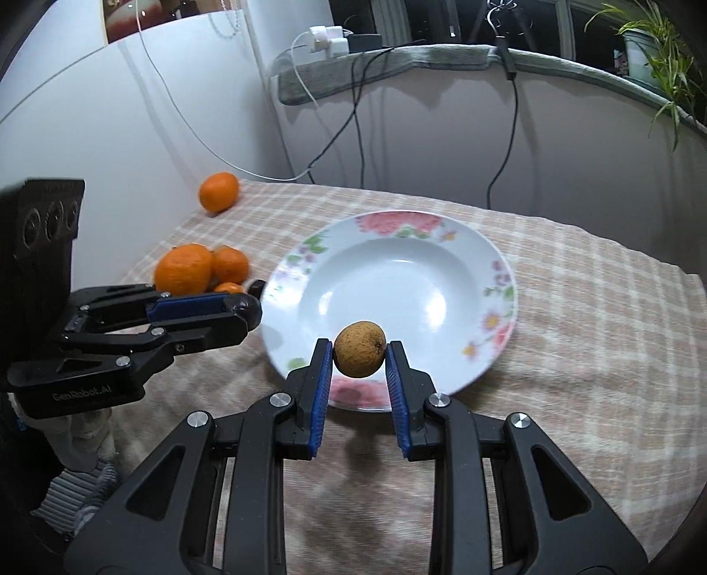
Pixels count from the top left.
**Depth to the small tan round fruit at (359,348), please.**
Along the camera's viewing axis, the small tan round fruit at (359,348) is 11.9cm out.

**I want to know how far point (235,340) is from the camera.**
From the look of it, point (235,340) is 13.4cm from the camera.

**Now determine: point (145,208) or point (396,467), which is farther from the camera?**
Checking point (145,208) against point (396,467), the farther from the camera turns out to be point (145,208).

